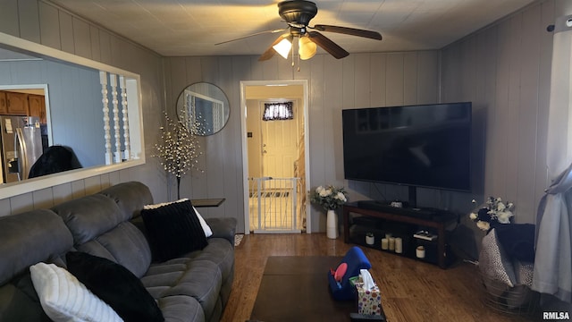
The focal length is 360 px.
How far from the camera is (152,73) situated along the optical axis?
14.5ft

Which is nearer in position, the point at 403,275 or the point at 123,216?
the point at 123,216

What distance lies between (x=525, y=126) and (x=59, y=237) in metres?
3.55

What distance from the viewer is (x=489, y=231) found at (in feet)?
9.73

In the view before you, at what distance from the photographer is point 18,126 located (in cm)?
399

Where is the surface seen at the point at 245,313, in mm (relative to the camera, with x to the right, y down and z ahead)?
(-328, 1229, 2877)

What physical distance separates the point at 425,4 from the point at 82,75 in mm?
3489

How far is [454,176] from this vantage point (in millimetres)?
3719

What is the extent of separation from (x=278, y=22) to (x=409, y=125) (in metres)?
1.86

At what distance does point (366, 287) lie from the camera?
1.94 meters

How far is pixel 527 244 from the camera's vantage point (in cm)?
266

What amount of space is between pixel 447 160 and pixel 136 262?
3.11 metres

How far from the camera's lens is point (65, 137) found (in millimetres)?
3928

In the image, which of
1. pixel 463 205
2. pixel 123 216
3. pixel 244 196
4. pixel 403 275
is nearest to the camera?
pixel 123 216

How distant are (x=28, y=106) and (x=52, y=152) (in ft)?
5.80

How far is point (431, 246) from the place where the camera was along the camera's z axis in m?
3.82

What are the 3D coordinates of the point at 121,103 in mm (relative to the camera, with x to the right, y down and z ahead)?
(-1740, -612, 3787)

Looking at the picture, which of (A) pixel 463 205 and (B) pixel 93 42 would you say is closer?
(B) pixel 93 42

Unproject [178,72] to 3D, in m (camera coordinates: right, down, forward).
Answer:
(-1.44, -1.19, 4.76)

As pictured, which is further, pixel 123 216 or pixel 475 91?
pixel 475 91

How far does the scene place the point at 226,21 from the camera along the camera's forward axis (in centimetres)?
321

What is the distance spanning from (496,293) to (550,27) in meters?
2.04

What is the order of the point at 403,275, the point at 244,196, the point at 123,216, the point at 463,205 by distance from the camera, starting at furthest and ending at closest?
the point at 244,196
the point at 463,205
the point at 403,275
the point at 123,216
